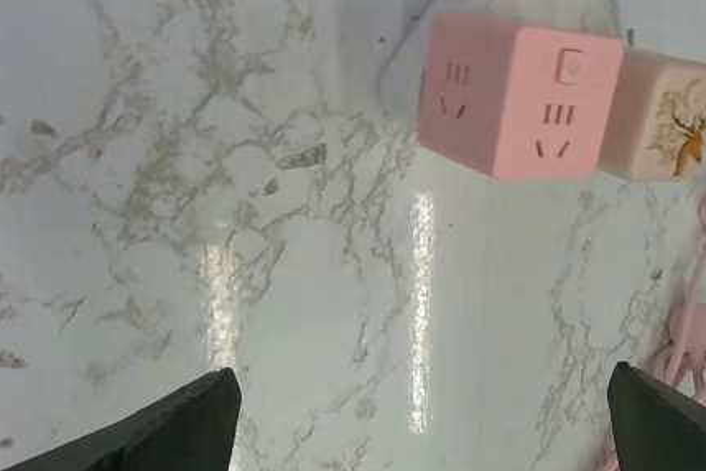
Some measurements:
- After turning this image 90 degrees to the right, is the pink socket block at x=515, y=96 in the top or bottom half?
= bottom
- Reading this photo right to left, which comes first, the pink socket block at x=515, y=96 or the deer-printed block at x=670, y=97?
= the deer-printed block
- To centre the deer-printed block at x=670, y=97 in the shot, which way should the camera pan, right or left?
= right
